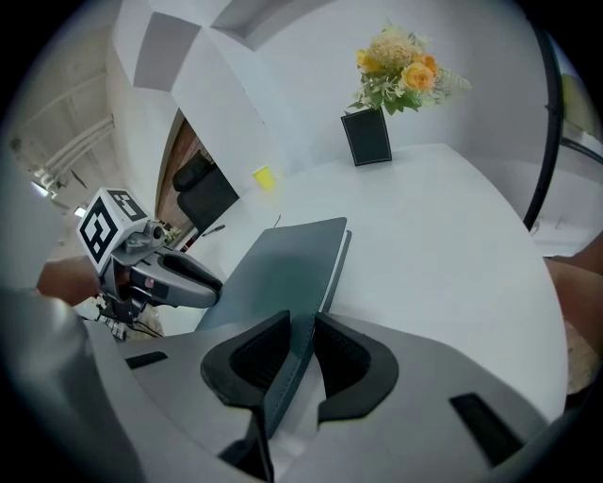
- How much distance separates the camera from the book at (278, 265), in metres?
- 0.155 metres
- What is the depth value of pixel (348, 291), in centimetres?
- 11.8 centimetres
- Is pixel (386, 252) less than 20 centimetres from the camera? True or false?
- true
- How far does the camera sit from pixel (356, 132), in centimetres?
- 24.7 centimetres
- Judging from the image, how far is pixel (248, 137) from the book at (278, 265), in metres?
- 0.564 metres
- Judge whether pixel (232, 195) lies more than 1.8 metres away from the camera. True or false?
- false
